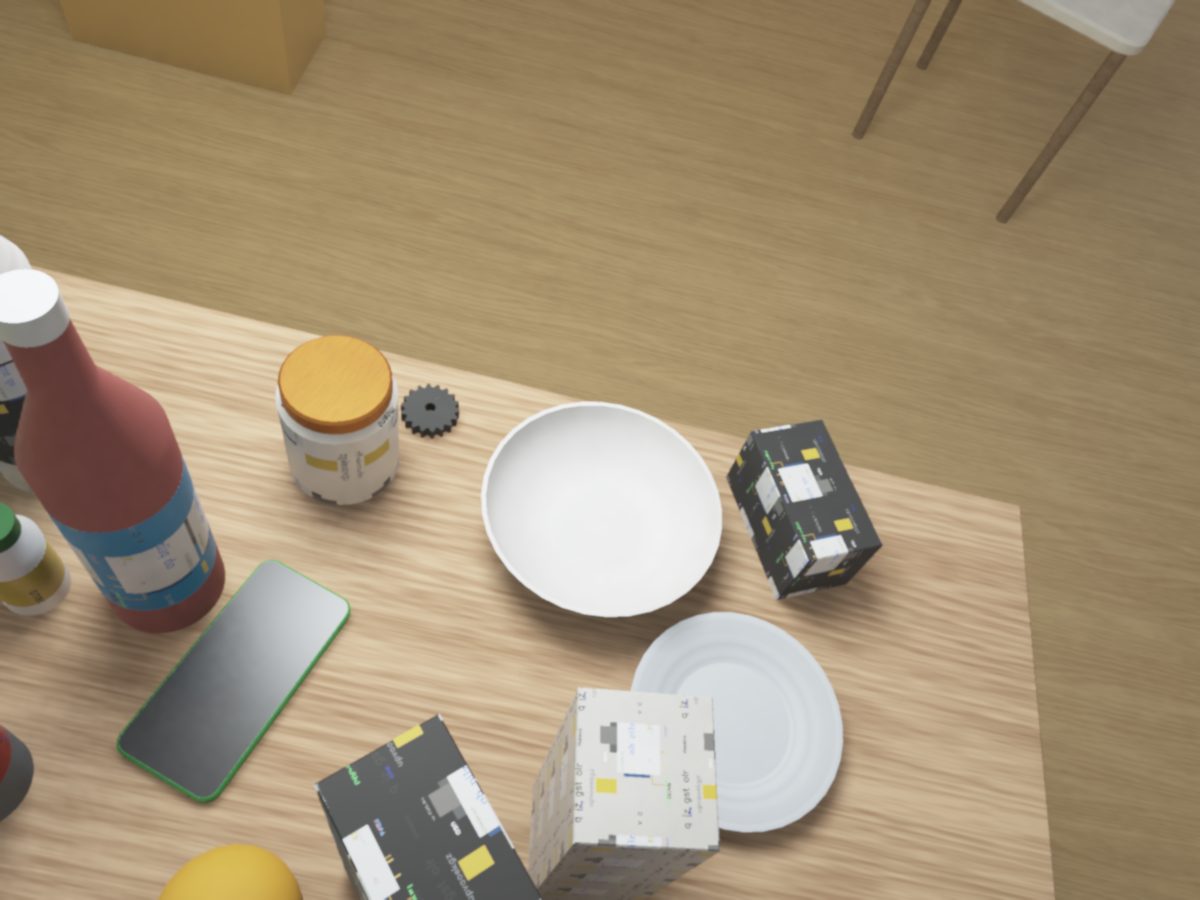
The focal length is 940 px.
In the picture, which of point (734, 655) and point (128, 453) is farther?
point (734, 655)

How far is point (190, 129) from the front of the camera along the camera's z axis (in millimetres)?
1852

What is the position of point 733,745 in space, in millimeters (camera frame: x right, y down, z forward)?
(94, 207, 661)

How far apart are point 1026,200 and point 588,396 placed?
1228mm

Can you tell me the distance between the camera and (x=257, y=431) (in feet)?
2.407

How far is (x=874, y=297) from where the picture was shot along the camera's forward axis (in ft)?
6.318

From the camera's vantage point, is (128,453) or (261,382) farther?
(261,382)

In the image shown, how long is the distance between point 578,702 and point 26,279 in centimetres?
31.4

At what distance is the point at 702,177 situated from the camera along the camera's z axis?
6.669 ft

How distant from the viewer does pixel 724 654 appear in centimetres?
69.3

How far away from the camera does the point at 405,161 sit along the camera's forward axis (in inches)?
75.03

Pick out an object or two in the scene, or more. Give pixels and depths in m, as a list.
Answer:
- bottle (107, 468): 0.480 m
- box (624, 796): 0.434 m

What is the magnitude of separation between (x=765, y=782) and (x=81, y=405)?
0.483m

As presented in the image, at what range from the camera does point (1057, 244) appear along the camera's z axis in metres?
2.115

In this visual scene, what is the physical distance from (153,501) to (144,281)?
1.292m

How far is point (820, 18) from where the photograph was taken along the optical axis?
2.440 m

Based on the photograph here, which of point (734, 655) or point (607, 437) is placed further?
point (607, 437)

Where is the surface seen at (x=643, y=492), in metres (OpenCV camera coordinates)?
(0.035, 0.034, 0.756)
